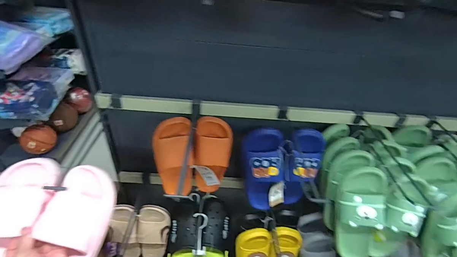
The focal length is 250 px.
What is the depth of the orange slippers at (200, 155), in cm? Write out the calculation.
Opposite edges: (152, 146), (232, 146)
True size ≈ 23.6 cm
Apparent size = 232 − 152 = 80 px
Depth = focal length × true size ÷ apparent size = 250 × 23.6 ÷ 80 = 73.8 cm
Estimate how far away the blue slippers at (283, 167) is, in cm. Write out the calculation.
Opposite edges: (241, 148), (324, 148)
True size ≈ 24.1 cm
Apparent size = 324 − 241 = 83 px
Depth = focal length × true size ÷ apparent size = 250 × 24.1 ÷ 83 = 72.6 cm
